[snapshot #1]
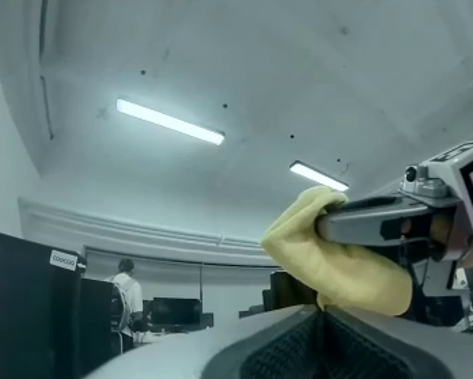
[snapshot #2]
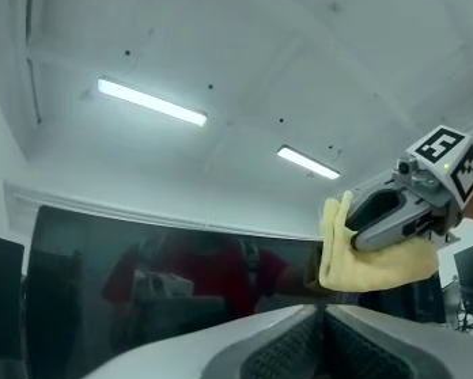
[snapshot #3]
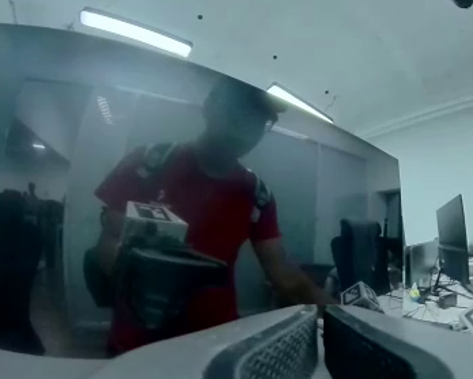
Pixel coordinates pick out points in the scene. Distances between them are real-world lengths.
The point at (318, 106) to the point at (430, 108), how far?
approximately 192 centimeters

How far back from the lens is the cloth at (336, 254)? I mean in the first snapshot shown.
approximately 15 centimeters

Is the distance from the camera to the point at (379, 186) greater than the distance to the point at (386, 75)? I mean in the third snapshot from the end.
yes

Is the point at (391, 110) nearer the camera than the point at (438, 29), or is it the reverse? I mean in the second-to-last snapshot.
the point at (438, 29)

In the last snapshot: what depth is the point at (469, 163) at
approximately 159 centimeters

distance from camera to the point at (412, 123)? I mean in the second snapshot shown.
approximately 241 centimeters

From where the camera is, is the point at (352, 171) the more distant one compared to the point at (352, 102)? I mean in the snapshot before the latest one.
yes

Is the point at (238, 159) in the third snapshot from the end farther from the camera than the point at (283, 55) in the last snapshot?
yes

